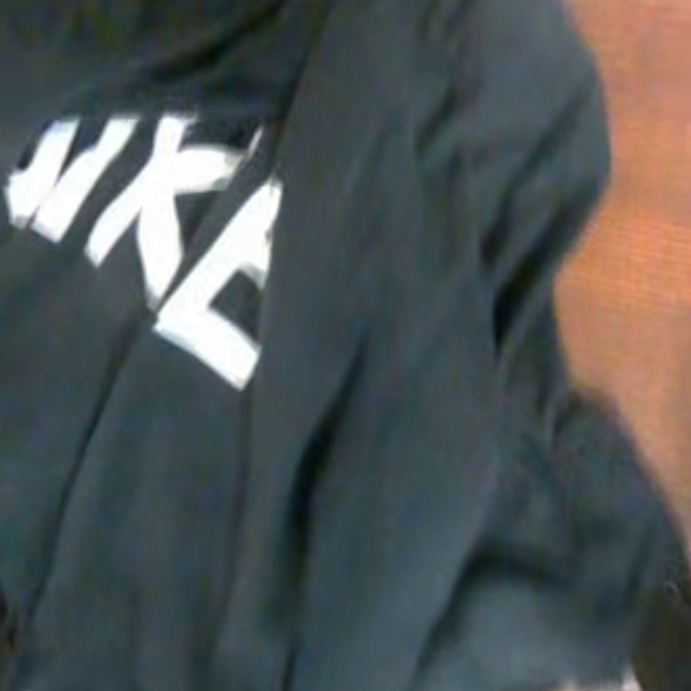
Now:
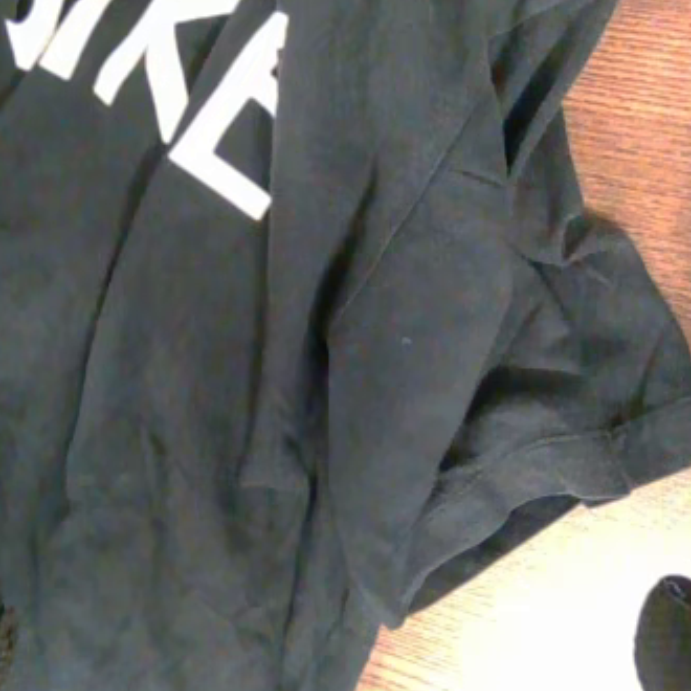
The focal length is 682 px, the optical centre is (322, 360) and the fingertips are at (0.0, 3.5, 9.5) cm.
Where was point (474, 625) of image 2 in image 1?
out of view
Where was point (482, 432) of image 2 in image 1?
[469, 613]
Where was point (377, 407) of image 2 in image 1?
[361, 581]
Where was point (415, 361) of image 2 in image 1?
[401, 535]
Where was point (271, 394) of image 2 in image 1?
[251, 557]
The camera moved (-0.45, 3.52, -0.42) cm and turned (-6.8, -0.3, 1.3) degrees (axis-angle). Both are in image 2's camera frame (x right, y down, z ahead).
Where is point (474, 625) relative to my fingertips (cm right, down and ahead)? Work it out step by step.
In image 1: out of view, so can't triangulate
Depth ~ 29.2 cm
Right of the camera = (x - centre x) * depth / focal length = (474 - 322) * 29.2 / 682 = 6.5 cm
Down from the camera = (y - centre y) * depth / focal length = (625 - 360) * 29.2 / 682 = 11.3 cm
From the fingertips = (right, down, depth) - fingertips = (6.5, 11.3, 29.2) - (0.0, 3.5, 9.5) = (6.5, 7.8, 19.7) cm
Between the fingers? no
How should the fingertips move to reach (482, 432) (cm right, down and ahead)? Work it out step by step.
In image 1: (469, 613)
Lens distortion: small
With the camera's turn undone = (469, 613) rotated by (6.8, 0.3, -1.3) degrees = (472, 521)
Disparity in y = 521 - 432 = 89 px
Pixels from centre = 521 - 360 = 161 px
Depth = (focal length * move down - pixels from centre * move ahead) / disparity = (682 * 3.52 - 161 * (-0.42)) / 89 = (2400.64 - (-67.62)) / 89 = 2468.26 / 89 = 27.7 cm
Right of the camera = (x - centre x) * depth / focal length = (482 - 322) * 27.7 / 682 = 6.5 cm
Down from the camera = (y - centre y) * depth / focal length = (432 - 360) * 27.7 / 682 = 2.9 cm
From the fingertips = (right, down, depth) - fingertips = (6.5, 2.9, 27.7) - (0.0, 3.5, 9.5) = (6.5, -0.6, 18.2) cm
Between the fingers? no
